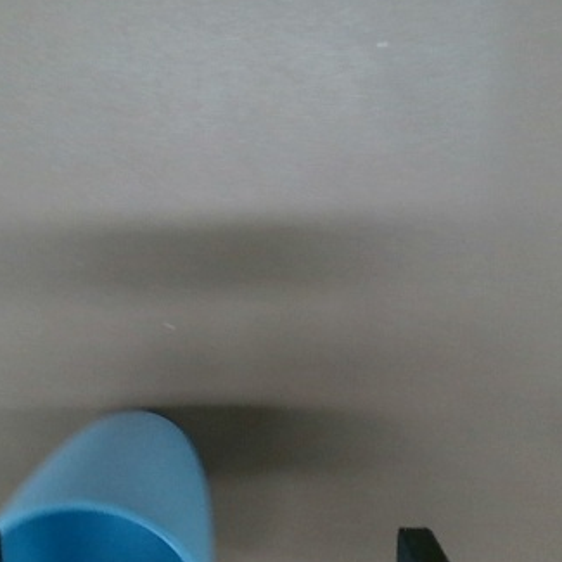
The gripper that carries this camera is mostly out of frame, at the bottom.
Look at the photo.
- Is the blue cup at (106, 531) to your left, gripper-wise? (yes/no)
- yes
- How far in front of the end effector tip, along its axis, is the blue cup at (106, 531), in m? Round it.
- 0.13 meters
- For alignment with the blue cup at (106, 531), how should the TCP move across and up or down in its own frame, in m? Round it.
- 0.05 meters to the left, 0.06 meters down
